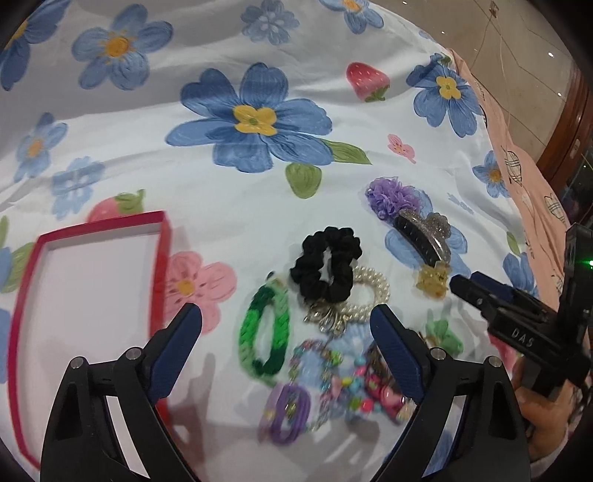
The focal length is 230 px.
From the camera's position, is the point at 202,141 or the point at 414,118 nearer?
the point at 202,141

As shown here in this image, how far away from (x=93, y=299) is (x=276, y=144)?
12.54 inches

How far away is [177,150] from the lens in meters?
0.280

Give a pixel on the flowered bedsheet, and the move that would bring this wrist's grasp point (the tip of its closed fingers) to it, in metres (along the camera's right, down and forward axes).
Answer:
[333, 111], offset (0.098, -0.306, 0.273)

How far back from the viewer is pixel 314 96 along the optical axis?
0.393 meters

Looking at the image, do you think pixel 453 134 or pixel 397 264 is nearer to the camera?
pixel 397 264

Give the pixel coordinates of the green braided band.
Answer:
[263, 333]

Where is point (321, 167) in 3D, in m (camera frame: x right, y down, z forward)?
(0.050, -0.108, 0.310)

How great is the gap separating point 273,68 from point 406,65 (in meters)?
0.342

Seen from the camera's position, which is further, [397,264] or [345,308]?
[397,264]

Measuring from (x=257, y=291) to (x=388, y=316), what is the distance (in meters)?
0.121

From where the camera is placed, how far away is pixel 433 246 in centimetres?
23.5

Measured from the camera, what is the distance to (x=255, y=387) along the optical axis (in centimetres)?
14.9

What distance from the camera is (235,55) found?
11.72 inches

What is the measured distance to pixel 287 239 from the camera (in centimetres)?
23.3

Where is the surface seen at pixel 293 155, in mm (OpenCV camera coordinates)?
(12, -132, 325)

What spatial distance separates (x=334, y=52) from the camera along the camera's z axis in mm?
348

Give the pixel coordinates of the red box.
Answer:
[88,296]

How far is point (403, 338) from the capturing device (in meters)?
0.078

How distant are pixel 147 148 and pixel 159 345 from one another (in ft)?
1.004
